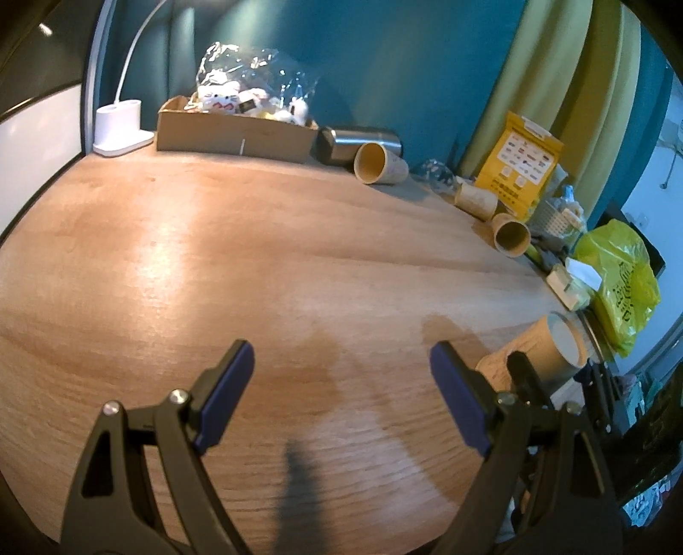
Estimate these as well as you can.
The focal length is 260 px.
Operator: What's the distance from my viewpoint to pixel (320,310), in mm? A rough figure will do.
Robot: 194 millimeters
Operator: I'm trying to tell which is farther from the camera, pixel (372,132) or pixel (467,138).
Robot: Pixel (467,138)
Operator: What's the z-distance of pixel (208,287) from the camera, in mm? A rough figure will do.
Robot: 172 millimeters
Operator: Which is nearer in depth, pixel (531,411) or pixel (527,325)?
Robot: Pixel (531,411)
